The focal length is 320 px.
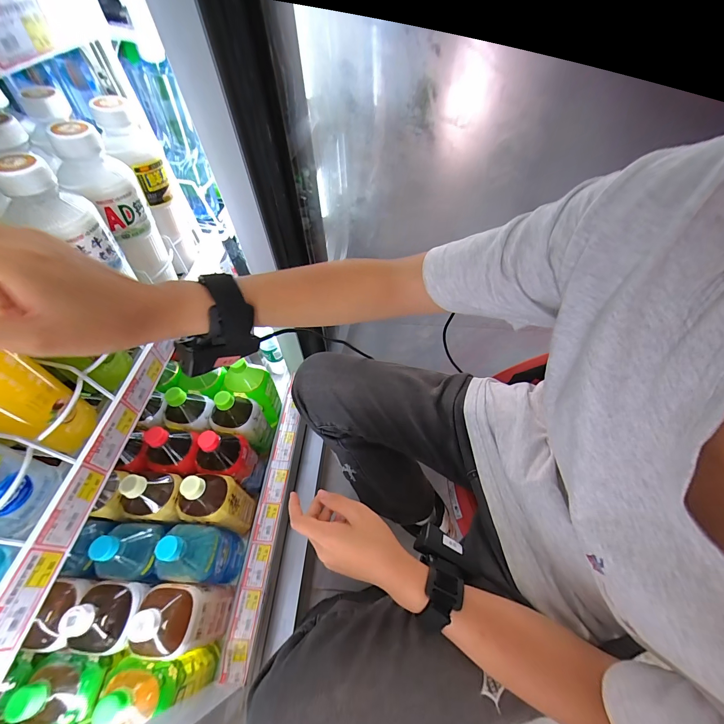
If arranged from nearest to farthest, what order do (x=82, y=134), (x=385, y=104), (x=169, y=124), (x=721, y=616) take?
(x=721, y=616) < (x=82, y=134) < (x=385, y=104) < (x=169, y=124)

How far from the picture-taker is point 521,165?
1.305 ft

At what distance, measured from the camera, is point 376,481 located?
605 mm

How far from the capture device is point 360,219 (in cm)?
47.2

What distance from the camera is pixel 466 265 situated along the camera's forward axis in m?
0.268

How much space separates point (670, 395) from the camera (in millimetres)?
194

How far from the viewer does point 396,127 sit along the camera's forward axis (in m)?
0.364

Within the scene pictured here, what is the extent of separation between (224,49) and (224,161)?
0.372 feet

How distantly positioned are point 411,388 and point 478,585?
264 mm

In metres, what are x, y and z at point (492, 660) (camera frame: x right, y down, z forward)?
(0.116, 0.267, 0.286)

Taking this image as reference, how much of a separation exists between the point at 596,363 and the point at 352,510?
26.7 centimetres

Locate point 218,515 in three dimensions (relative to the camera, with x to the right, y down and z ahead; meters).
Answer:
(-0.233, 0.250, 0.520)

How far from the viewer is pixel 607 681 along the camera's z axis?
26.7 cm

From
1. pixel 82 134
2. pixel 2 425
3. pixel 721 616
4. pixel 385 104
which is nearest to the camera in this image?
pixel 721 616

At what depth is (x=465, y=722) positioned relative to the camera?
0.953 feet

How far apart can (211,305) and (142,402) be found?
0.232 metres

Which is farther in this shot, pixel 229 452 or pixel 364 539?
pixel 229 452

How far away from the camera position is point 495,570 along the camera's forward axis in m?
0.374

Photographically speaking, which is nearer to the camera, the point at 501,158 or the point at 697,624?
the point at 697,624

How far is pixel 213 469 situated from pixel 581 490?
0.547 m

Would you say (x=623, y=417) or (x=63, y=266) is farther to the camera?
(x=623, y=417)

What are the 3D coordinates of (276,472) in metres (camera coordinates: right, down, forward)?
(-0.186, 0.241, 0.696)

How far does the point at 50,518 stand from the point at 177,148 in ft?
1.797
